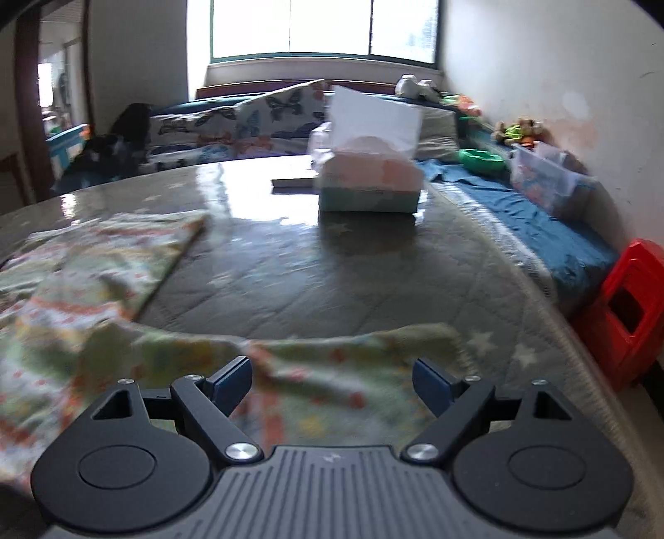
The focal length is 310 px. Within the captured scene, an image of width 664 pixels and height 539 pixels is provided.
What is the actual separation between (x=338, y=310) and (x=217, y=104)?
77.82 inches

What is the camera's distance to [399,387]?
0.169m

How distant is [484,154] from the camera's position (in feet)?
5.199

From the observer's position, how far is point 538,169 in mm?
1205

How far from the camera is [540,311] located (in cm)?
22.5

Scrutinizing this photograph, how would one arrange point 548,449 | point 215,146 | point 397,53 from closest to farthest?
point 548,449, point 215,146, point 397,53

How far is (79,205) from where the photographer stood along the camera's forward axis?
395mm

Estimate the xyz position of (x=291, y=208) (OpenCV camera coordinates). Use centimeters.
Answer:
(-4.8, -9.2, 35.3)

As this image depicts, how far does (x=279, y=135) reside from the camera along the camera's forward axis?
1674 mm

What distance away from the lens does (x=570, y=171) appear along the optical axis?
1.033 meters

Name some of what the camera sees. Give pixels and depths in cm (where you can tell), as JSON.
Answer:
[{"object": "flat book", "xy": [295, 182], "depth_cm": 40.7}, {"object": "tissue box", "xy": [370, 182], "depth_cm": 32.1}, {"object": "blue-cushioned bench", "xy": [540, 231], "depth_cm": 103.4}, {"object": "red stool", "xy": [630, 306]}]

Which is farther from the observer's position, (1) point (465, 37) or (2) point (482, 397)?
(1) point (465, 37)

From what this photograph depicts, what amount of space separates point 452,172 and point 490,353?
1.584m

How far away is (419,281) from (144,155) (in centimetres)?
193.8

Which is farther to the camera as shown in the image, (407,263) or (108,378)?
(407,263)

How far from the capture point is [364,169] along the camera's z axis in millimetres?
318

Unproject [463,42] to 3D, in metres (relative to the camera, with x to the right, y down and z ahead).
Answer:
(1.133, -2.116, 1.840)

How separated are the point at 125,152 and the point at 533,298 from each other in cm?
189.8
